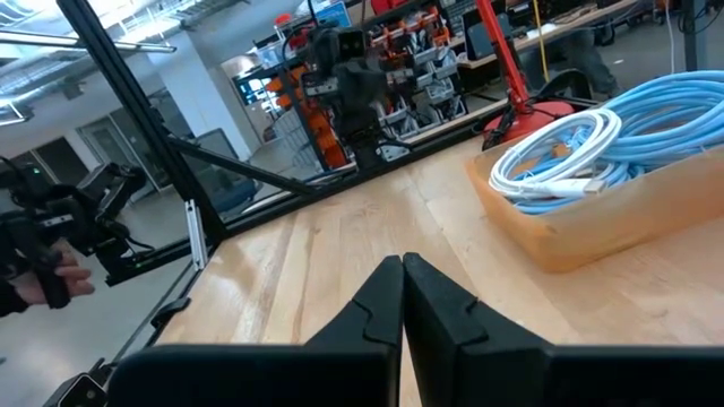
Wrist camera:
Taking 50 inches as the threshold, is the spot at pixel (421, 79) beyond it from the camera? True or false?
True.
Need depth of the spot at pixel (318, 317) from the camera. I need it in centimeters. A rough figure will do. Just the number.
41
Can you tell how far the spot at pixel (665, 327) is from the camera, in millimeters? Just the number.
240
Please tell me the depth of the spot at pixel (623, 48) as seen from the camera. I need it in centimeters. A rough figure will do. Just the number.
340
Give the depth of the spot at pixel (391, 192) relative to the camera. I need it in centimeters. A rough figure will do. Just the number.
65
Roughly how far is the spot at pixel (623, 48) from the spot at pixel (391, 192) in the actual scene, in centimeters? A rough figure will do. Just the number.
392
